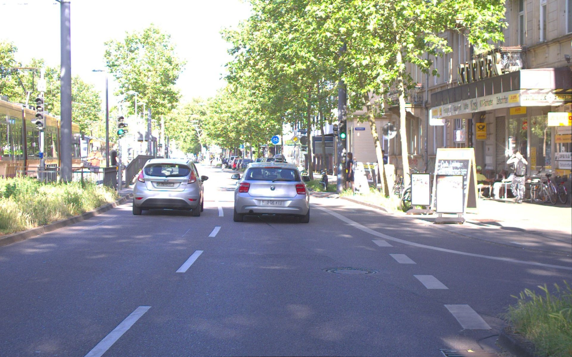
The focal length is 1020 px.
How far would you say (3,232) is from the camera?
1647cm

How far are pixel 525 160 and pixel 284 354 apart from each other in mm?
26904

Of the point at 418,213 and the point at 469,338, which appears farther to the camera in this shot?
the point at 418,213

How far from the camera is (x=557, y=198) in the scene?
32807mm

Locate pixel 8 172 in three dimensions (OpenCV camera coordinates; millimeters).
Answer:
(-9309, -74, 34494)

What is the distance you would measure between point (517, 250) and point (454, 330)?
9197 millimetres

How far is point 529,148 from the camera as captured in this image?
39039 mm

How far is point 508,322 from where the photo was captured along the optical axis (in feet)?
28.4

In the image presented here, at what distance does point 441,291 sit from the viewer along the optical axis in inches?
473

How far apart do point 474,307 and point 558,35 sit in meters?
25.7

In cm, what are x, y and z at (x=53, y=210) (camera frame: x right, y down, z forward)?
(-477, 73, 2106)

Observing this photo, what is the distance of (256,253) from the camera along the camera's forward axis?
1623cm

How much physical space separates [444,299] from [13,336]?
5.01 m

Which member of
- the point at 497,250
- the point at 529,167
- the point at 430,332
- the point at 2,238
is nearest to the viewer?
the point at 430,332

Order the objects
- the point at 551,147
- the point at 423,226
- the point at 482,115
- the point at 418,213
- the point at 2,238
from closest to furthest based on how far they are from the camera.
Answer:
the point at 2,238 → the point at 423,226 → the point at 418,213 → the point at 551,147 → the point at 482,115

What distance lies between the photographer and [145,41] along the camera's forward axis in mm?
71406

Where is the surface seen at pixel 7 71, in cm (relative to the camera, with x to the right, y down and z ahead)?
(-1953, -728, 7221)

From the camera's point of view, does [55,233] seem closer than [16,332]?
No

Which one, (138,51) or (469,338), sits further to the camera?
(138,51)

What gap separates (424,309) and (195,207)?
1462 centimetres

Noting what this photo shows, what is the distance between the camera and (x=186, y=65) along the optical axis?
69826 mm

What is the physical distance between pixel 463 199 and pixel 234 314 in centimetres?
1504

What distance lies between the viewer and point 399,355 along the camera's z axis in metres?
8.02
